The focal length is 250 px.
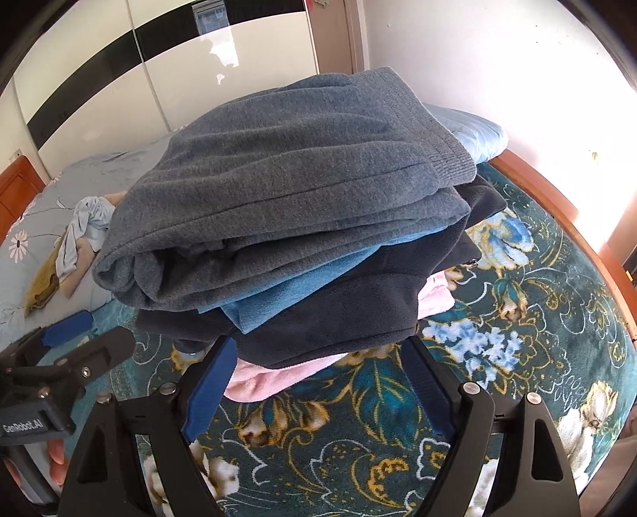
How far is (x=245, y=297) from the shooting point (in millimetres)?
165

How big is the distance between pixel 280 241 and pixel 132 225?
0.086m

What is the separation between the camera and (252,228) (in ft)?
0.386

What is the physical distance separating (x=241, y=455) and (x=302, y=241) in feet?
0.780

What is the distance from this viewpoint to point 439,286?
256mm

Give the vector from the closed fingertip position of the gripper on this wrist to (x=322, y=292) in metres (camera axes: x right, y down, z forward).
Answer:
(0.002, -0.022, 0.054)

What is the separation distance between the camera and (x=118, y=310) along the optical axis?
0.343 metres

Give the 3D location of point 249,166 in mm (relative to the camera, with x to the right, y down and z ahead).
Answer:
(-36, -57, 118)

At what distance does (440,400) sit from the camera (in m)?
0.069

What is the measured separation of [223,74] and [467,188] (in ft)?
5.137

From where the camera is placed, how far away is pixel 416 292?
7.57 inches

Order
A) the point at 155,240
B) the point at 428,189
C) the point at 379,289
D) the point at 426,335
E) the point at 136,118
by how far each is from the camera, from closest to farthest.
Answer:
the point at 155,240
the point at 428,189
the point at 379,289
the point at 426,335
the point at 136,118

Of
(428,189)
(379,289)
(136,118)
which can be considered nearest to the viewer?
(428,189)

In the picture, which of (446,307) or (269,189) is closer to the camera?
(269,189)

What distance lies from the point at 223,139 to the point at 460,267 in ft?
1.024

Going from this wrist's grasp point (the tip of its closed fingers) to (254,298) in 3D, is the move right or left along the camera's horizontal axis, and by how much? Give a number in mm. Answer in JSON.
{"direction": "left", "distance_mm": 46}

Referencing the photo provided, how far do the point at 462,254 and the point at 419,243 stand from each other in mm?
72

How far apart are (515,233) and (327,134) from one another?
363mm

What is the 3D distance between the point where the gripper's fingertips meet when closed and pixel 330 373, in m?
0.139

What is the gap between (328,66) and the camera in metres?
2.089

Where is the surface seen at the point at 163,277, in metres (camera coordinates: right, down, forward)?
(-0.092, 0.002, 0.126)

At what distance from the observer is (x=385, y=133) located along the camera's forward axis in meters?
0.143

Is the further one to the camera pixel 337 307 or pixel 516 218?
pixel 516 218

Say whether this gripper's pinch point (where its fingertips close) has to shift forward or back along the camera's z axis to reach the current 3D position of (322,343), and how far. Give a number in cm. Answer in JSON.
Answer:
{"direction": "forward", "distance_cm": 5.9}

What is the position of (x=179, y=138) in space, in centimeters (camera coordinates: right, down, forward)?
(-10.9, -10.7, 14.9)

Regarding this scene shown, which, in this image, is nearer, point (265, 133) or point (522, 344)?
point (265, 133)

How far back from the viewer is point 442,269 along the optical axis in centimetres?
21.3
